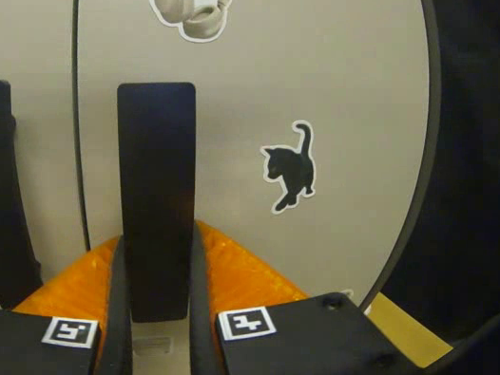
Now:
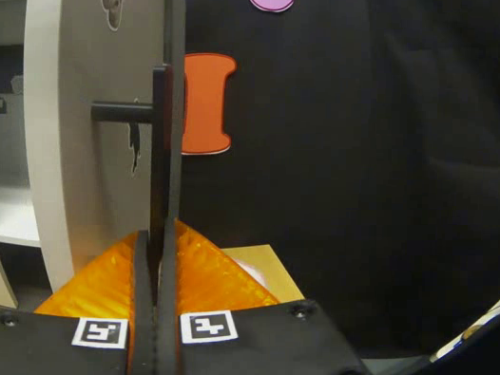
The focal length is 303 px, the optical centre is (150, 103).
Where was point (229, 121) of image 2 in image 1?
hidden
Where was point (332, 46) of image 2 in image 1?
hidden
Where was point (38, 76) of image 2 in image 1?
moved
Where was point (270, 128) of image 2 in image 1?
hidden
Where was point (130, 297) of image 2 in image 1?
on the gripper
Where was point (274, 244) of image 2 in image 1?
hidden
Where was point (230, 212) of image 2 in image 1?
hidden
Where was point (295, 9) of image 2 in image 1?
hidden
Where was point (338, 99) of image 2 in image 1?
hidden
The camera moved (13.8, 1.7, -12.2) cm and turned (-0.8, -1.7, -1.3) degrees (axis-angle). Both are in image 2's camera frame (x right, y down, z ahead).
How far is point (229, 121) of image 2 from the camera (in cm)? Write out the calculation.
Same point in image 1: hidden, so can't triangulate
Depth by eye ≈ 61.8 cm
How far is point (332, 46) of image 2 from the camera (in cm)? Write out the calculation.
Same point in image 1: hidden, so can't triangulate
Depth by eye ≈ 59.3 cm
